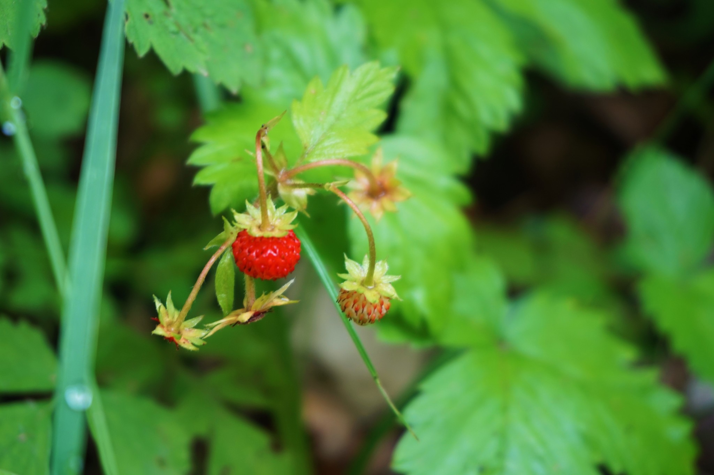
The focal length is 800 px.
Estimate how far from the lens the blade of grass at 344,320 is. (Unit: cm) 12.2 cm.
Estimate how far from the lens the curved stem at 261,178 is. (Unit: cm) 12.0 cm.
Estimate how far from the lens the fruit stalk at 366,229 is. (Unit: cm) 12.3 cm.
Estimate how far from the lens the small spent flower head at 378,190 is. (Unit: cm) 15.0 cm.
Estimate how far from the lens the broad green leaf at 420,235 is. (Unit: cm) 16.3 cm.
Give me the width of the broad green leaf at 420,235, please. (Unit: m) 0.025 m.
